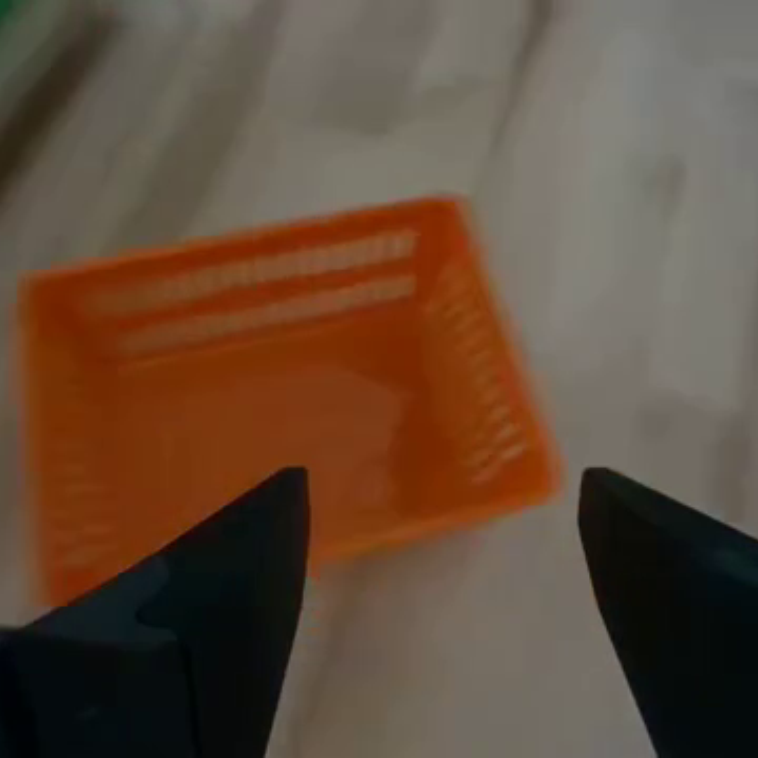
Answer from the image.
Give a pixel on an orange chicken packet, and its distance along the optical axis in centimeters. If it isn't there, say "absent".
absent

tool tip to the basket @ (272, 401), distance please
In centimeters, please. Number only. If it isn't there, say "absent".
16.8

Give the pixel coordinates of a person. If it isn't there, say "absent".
absent

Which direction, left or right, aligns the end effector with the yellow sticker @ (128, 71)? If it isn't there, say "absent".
absent

